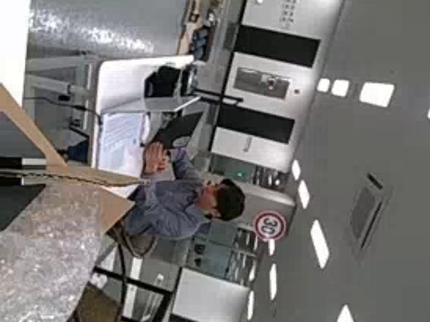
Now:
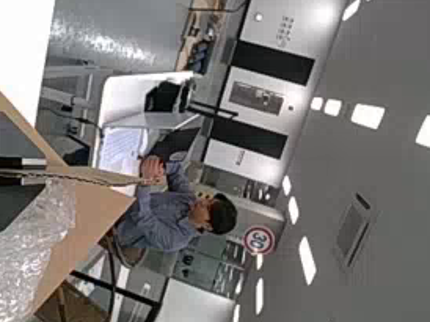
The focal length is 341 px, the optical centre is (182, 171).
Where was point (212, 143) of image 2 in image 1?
[219, 131]
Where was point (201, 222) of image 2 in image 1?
[209, 208]
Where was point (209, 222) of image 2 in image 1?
[217, 208]
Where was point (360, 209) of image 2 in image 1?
[372, 189]
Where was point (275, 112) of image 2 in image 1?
[281, 96]
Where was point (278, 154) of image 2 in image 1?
[286, 139]
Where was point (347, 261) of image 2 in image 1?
[360, 243]
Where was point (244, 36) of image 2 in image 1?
[245, 21]
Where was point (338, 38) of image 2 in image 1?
[342, 17]
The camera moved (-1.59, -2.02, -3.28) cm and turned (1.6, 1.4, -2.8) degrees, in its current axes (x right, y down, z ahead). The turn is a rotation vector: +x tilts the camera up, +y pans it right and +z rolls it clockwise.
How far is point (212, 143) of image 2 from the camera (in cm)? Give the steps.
In image 1: (219, 131)
Lens distortion: small
Without the rotation = (219, 131) rotated by (-1.6, -1.4, 2.8) degrees = (212, 142)
Parallax in y = 142 - 143 = -1 px, too small to triangulate
Estimated depth ≈ 1055.7 cm
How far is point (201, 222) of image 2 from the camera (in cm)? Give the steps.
In image 1: (209, 208)
Lens distortion: small
Without the rotation = (209, 208) rotated by (-1.6, -1.4, 2.8) degrees = (199, 219)
Parallax in y = 219 - 222 = -3 px, too small to triangulate
Estimated depth ≈ 189.6 cm
